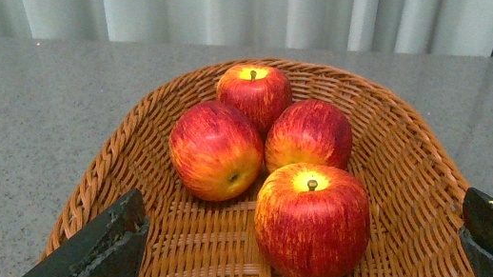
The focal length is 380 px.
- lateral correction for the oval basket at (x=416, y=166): right
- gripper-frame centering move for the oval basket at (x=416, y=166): 0.102m right, then 0.105m down
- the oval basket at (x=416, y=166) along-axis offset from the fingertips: 0.142m
